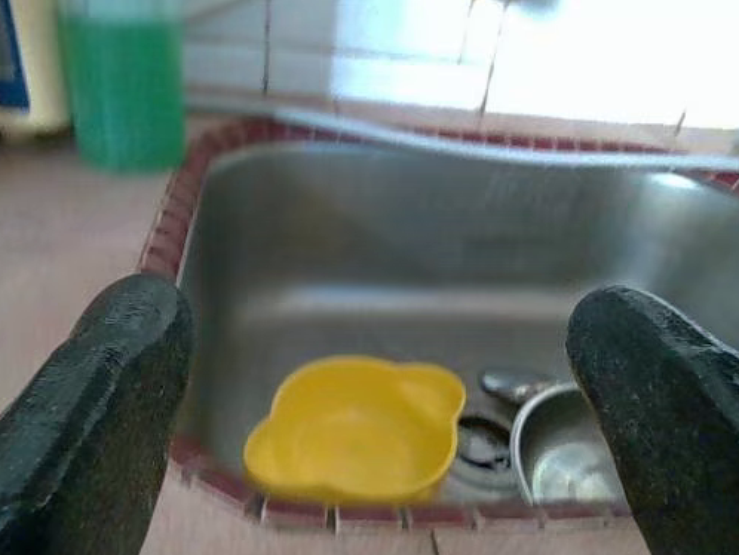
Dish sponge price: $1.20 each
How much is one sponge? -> $1.20 each
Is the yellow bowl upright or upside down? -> Upright
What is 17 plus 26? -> 17 plus 26 is 43.
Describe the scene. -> A metal sink edged with dark red tiles holds a yellow bowl, a round metal container and a shiny metal utensil near the drain. A container of green liquid stands on the counter at the upper left. Two dark gripper fingers reach in from the sides.
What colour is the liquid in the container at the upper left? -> The liquid is green.
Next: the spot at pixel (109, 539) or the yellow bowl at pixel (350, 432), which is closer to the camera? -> the spot at pixel (109, 539)
